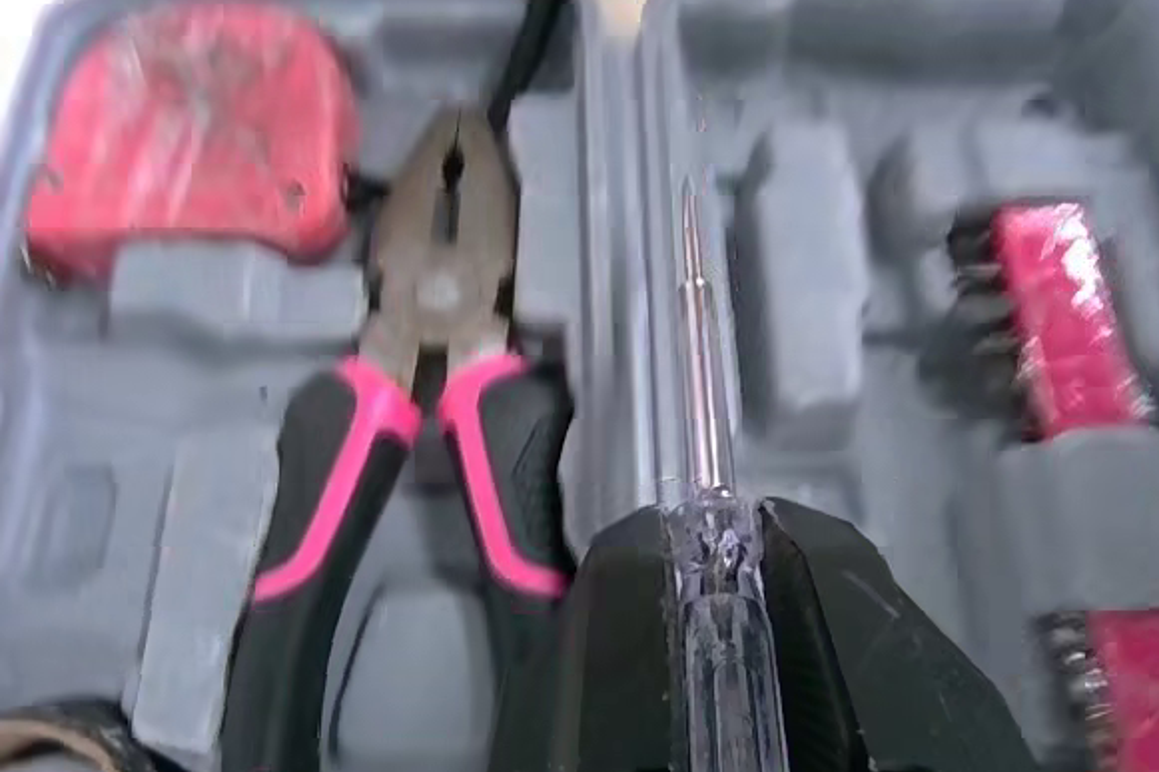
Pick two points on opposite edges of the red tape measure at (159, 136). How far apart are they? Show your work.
Physical size: about 6.0 cm
Edges: (47, 145), (355, 122)
Size in the image = sqrt((355 - 47)^2 + (145 - 122)^2) = 309 px
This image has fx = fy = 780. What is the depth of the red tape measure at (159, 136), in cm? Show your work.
Depth = focal length * physical size / size in the image = 780 * 6.0 / 309 = 15.1 cm
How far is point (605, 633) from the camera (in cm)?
6.9
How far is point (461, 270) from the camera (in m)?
0.14
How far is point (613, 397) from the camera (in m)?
0.13
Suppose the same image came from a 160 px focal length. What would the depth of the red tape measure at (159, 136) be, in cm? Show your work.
Depth = focal length * physical size / size in the image = 160 * 6.0 / 309 = 3.1 cm
